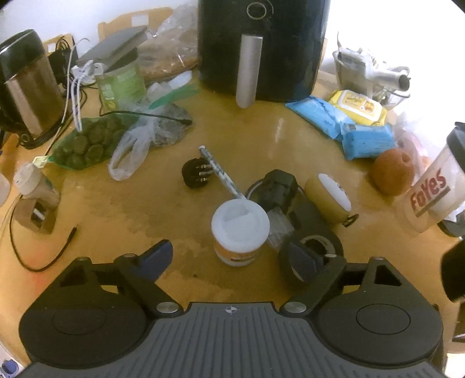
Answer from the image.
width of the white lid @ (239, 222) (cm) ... 5.3
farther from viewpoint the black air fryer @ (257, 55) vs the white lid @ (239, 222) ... black air fryer
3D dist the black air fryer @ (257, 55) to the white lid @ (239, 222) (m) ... 0.251
